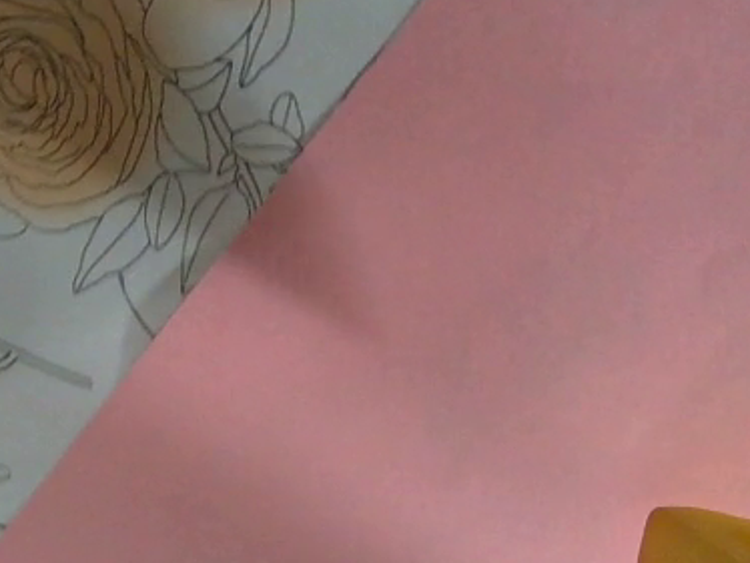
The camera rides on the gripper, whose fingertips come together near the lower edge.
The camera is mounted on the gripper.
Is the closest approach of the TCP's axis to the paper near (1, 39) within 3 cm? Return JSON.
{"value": false}
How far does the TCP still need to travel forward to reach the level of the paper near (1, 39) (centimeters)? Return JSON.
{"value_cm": 3.8}
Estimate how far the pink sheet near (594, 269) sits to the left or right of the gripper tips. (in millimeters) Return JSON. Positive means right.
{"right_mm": 34}
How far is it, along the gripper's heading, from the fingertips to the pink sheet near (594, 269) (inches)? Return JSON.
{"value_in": 0.6}
